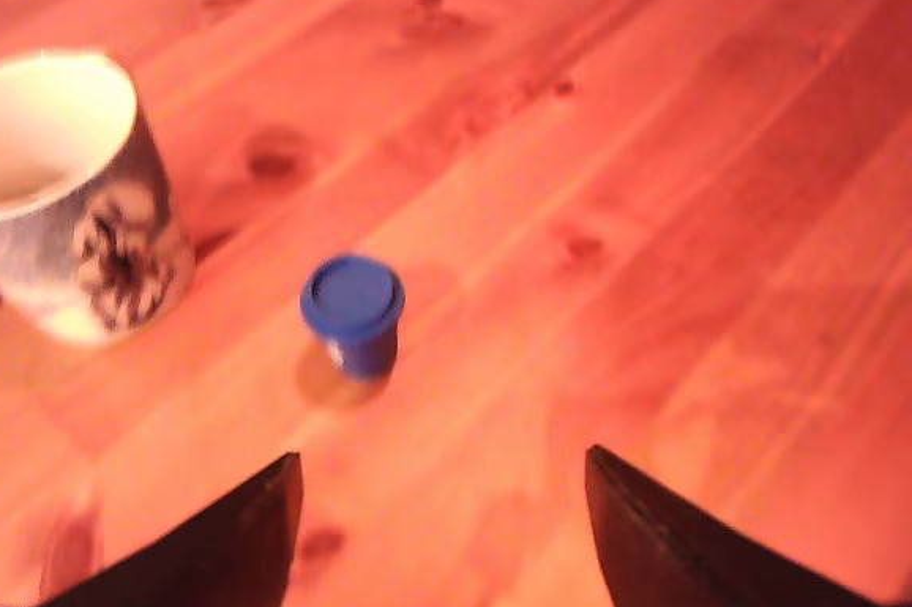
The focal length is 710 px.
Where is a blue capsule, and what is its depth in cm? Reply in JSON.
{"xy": [352, 312], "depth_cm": 23.8}
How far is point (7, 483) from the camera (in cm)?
25.7
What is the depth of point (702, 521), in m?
0.096
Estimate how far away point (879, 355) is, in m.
0.259
